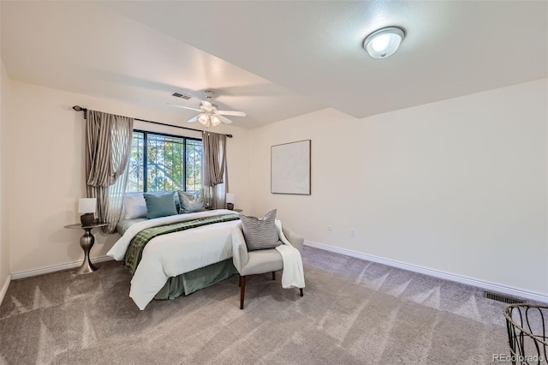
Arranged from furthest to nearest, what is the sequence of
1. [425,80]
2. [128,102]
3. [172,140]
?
[172,140]
[128,102]
[425,80]

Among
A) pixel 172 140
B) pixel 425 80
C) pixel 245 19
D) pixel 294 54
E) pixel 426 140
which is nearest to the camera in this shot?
pixel 245 19

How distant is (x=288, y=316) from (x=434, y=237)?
2238 mm

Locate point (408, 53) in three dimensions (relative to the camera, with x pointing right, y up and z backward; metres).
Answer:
(1.11, 1.06, -1.85)

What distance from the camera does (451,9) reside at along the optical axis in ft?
4.65

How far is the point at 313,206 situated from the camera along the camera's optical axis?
14.0 ft

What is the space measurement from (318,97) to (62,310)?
3459 millimetres

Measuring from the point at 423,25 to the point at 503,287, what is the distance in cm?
293

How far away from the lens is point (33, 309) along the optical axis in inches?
84.8

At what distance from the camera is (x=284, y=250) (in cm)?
244

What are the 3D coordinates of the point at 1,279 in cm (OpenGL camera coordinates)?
(-285, -102, -235)

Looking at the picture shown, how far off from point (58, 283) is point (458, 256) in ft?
16.2

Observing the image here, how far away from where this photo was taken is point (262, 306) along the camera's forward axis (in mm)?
2246

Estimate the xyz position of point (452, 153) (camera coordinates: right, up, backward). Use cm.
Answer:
(225, 36, -283)

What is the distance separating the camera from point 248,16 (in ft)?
4.72

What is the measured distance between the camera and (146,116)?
12.8 ft

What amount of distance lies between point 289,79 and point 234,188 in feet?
11.1

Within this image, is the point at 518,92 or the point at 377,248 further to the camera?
the point at 377,248

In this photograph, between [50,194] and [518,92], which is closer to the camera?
[518,92]

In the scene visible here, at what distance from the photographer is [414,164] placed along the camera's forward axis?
3.11 meters

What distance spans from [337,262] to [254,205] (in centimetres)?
256

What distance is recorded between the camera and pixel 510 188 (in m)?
2.51

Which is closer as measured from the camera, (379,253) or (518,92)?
(518,92)
